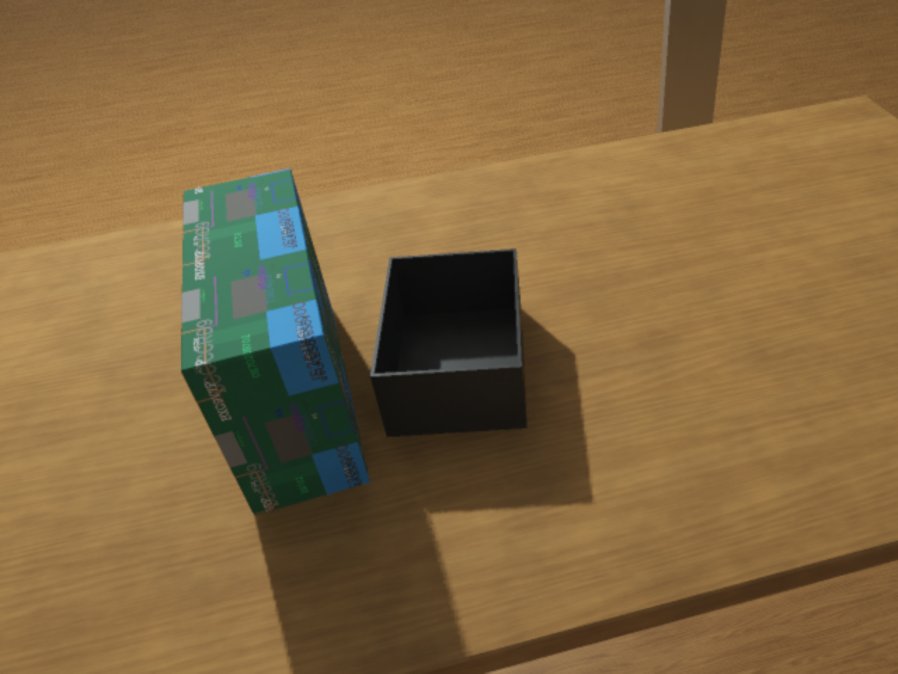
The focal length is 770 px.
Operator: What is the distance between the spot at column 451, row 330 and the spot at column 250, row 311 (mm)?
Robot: 256
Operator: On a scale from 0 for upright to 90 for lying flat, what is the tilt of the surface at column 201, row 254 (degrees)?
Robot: 90
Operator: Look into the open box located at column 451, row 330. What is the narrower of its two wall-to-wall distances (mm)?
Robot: 120
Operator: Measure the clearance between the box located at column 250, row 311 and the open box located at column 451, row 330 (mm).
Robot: 22
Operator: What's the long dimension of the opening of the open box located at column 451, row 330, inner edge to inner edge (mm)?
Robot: 160
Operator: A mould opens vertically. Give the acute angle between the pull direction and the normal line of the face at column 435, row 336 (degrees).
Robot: 0
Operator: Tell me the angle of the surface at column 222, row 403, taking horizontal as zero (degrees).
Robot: 90
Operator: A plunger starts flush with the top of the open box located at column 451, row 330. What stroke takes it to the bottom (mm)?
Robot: 74
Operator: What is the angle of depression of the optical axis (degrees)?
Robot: 42
